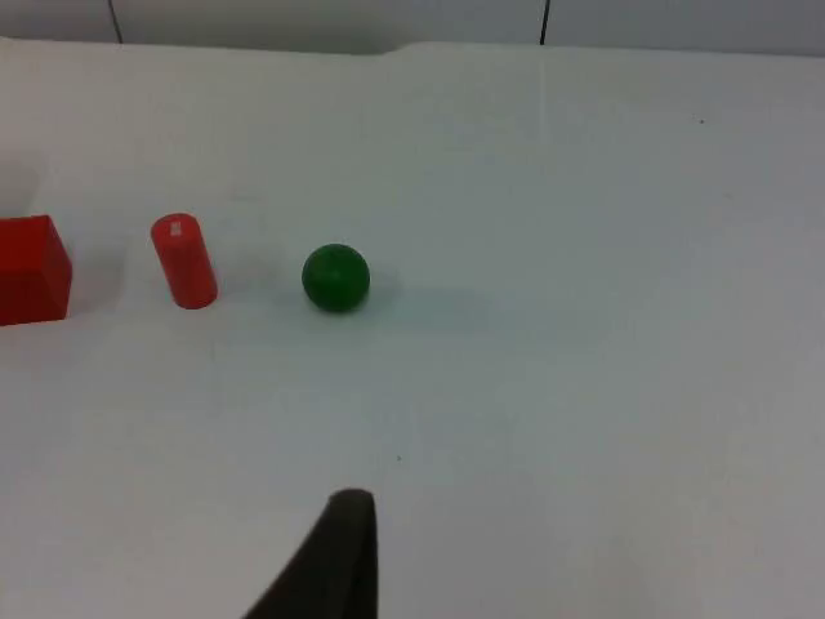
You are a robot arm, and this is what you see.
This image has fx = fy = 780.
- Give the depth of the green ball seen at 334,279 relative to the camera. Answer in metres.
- Roughly 0.490 metres.
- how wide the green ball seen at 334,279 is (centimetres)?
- Looks like 4.2 centimetres.
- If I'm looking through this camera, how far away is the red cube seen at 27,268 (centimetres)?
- Roughly 47.4 centimetres from the viewpoint.
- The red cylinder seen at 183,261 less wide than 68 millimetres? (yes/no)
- Yes.
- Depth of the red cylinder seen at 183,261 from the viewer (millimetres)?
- Approximately 483 millimetres.
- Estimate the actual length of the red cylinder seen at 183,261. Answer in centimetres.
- I'd say 6.6 centimetres.
